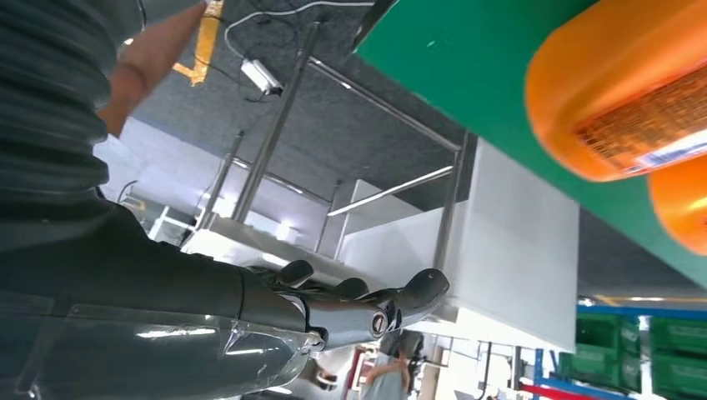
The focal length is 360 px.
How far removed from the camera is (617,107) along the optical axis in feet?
0.54

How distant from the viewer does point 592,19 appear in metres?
0.17

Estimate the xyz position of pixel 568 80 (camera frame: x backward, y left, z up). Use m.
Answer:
(-0.177, -0.108, 0.062)

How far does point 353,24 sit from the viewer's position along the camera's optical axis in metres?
1.18

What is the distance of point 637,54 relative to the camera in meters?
0.15

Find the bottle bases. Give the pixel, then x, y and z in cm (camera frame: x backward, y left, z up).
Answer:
(618, 92), at (-16.2, -12.2, 5.1)

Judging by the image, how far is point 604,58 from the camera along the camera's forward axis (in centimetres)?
16.3

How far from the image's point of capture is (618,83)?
161mm

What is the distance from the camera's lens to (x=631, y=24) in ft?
0.51

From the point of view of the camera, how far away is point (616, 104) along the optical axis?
0.541ft
